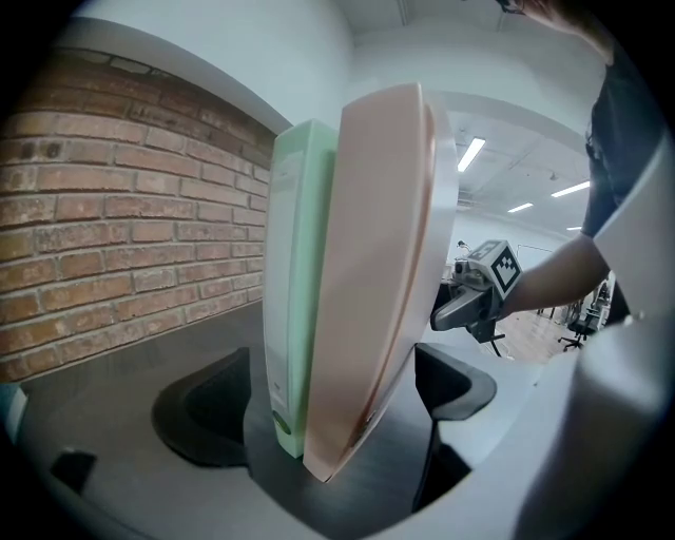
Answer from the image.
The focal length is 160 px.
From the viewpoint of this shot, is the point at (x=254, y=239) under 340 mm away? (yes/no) No
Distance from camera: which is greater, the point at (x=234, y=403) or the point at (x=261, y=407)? The point at (x=261, y=407) is further away.
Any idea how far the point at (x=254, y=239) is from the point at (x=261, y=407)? Somewhere around 526 mm.
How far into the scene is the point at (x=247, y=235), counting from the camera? Estimated at 523 mm.
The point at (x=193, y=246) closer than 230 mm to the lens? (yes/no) No
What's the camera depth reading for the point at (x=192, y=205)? Approximately 330 mm.
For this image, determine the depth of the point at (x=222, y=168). That's 379 mm.
